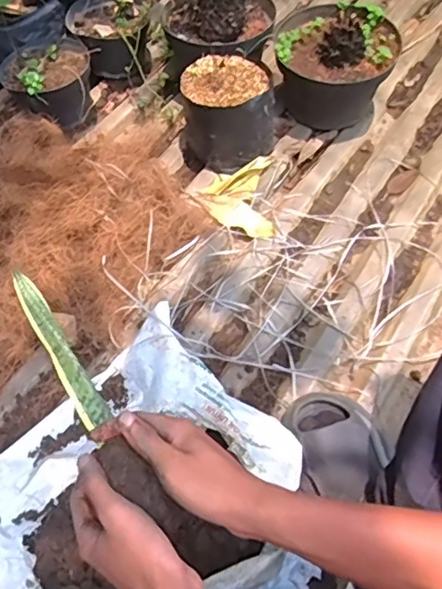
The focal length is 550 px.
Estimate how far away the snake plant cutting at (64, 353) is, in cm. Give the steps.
Opposite edges: (12, 276), (102, 425)
True span ≈ 16.3 cm
Apparent span = √((102 − 12)² + (425 − 276)²) = 174 px
Depth = focal length × true span ÷ apparent span = 550 × 16.3 ÷ 174 = 51.5 cm
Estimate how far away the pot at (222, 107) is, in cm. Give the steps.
Opposite edges: (227, 55), (227, 174)
True span ≈ 21.2 cm
Apparent span = 174 − 55 = 119 px
Depth = focal length × true span ÷ apparent span = 550 × 21.2 ÷ 119 = 98.0 cm
